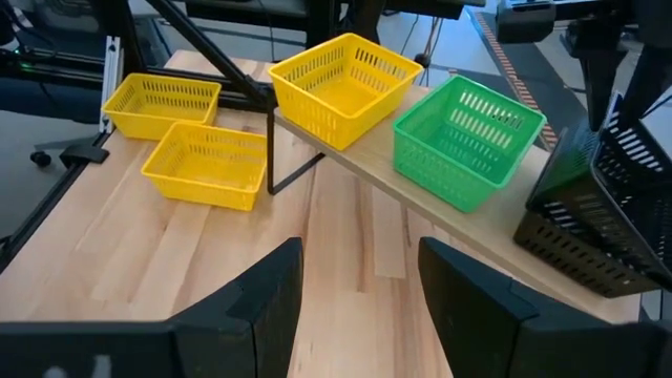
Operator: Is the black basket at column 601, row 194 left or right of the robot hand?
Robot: right
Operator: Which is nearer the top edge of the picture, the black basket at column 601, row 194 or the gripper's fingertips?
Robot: The black basket at column 601, row 194.
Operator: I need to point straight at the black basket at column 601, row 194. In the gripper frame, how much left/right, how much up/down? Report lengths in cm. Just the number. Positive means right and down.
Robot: [17.8, 2.9]
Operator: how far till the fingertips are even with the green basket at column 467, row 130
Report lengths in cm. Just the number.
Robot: 31.7
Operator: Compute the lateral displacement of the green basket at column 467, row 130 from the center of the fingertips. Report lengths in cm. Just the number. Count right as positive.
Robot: 15.4
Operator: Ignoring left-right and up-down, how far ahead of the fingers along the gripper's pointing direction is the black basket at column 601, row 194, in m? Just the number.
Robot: 0.124
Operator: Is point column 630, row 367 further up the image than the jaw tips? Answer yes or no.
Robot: No.
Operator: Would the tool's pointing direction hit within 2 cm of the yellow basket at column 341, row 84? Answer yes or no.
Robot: No.
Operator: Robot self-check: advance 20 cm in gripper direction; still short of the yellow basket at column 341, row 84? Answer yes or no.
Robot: Yes.
